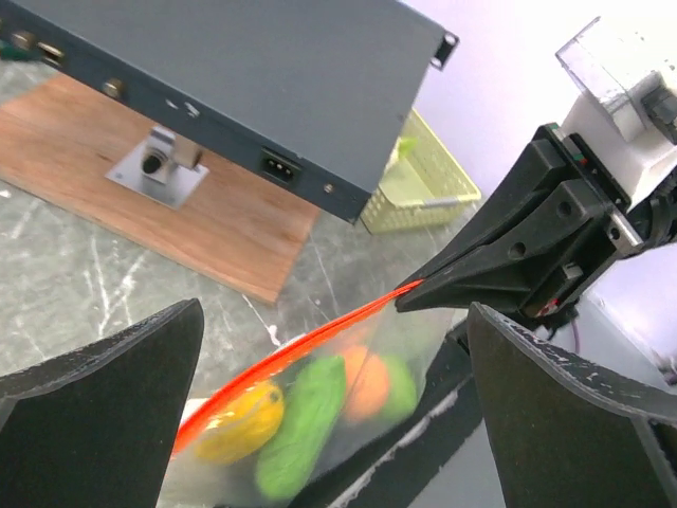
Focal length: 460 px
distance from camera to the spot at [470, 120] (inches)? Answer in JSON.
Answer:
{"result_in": 37.2}
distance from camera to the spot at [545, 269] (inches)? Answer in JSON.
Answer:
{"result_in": 10.0}
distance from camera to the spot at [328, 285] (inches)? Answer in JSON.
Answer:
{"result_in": 25.4}
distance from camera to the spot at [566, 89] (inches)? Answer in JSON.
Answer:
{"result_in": 31.2}
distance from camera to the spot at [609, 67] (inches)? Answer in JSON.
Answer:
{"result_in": 7.2}
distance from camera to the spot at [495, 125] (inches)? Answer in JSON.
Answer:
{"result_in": 35.7}
